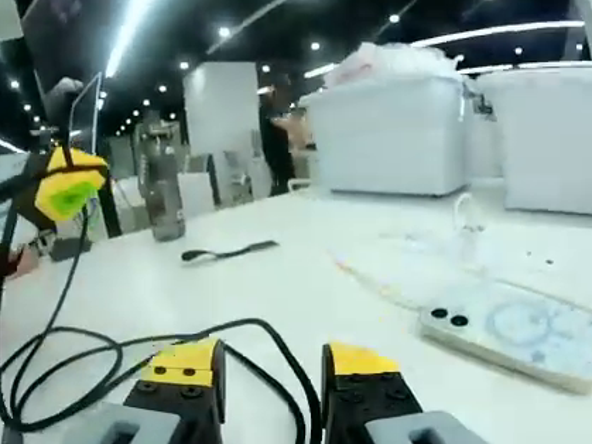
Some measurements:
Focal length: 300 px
(1) How far off is the spot at pixel (522, 253) from whoever took this picture?
1: 92 mm 2: 160 mm 3: 53 mm 4: 278 mm
Solution: 4
(2) Tell me the distance from the viewpoint to the spot at pixel (475, 358).
1: 158 mm 2: 288 mm
Solution: 1
(3) the depth at the spot at pixel (279, 31)?
1: 1548 mm 2: 2491 mm 3: 6454 mm 4: 4010 mm
Solution: 4
(4) How much more remote from the camera is the spot at pixel (222, 9) than the spot at pixel (61, 44)?
1: 1593 mm 2: 2489 mm
Solution: 2
(5) Which would the camera see as farther away: the spot at pixel (215, 358) or the spot at pixel (260, 185)?
1: the spot at pixel (215, 358) 2: the spot at pixel (260, 185)
Solution: 2
